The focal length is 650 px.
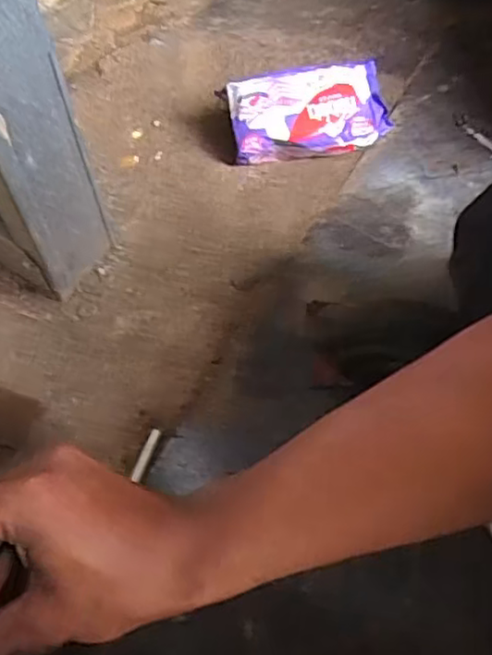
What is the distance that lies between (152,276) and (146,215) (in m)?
0.075

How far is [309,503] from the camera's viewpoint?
0.322 metres

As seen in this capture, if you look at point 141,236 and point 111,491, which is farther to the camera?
point 141,236

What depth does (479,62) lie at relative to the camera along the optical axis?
70.6cm

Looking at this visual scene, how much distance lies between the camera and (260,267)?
60.2cm

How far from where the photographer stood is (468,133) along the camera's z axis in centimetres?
66.8

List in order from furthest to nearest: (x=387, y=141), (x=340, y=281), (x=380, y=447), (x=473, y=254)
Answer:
(x=387, y=141)
(x=340, y=281)
(x=473, y=254)
(x=380, y=447)

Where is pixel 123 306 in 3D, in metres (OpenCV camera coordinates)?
(-0.109, -0.020, 0.581)

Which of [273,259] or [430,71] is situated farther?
[430,71]

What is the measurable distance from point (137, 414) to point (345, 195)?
293 mm

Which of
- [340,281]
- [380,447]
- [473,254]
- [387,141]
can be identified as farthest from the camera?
[387,141]

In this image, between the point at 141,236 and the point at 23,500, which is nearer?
the point at 23,500

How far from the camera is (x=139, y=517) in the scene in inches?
13.30

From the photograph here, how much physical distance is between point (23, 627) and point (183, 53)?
0.647 meters

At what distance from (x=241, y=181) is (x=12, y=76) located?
0.976 ft

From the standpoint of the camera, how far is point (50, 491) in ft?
1.073

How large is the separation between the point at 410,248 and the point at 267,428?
0.715ft

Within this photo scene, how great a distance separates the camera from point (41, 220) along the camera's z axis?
50.2 cm

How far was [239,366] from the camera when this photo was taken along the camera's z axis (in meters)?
0.554

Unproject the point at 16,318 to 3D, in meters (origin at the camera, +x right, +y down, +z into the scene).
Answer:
(-0.205, -0.009, 0.582)

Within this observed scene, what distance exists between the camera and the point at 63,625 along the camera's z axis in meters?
0.330

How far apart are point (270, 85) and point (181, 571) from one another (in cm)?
46.6

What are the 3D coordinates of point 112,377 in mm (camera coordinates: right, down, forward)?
(-112, 40, 555)
